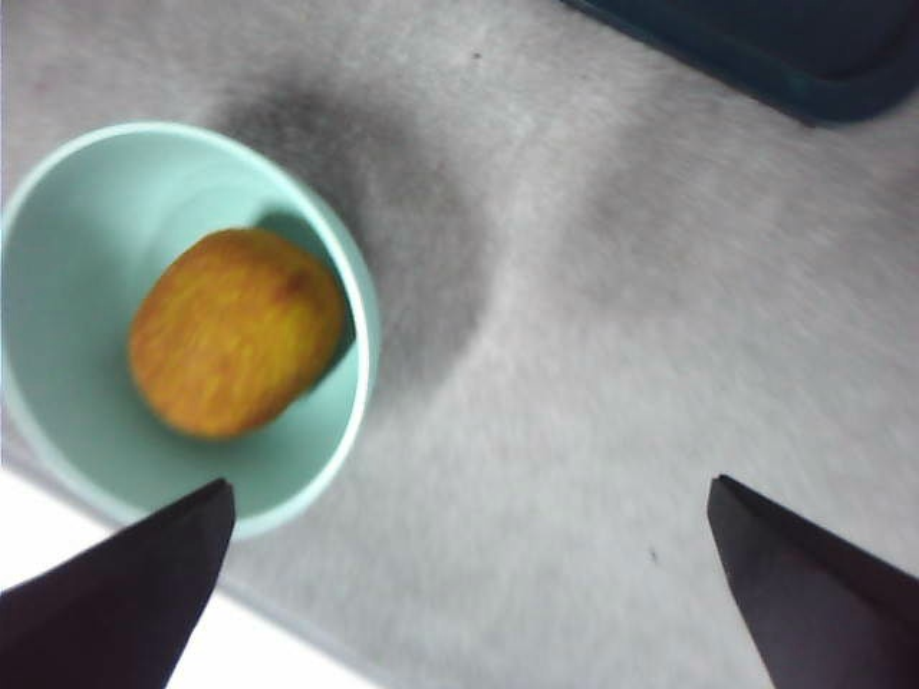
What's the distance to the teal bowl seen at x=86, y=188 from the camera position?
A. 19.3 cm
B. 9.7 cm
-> A. 19.3 cm
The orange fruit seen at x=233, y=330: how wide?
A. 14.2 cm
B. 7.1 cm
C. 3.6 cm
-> B. 7.1 cm
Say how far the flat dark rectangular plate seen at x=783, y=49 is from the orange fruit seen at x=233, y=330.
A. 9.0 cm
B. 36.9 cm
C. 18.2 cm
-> C. 18.2 cm
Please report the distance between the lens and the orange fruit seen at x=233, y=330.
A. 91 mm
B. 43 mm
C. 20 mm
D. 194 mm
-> D. 194 mm
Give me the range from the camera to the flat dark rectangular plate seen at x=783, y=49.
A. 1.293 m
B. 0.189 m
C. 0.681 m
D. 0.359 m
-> B. 0.189 m
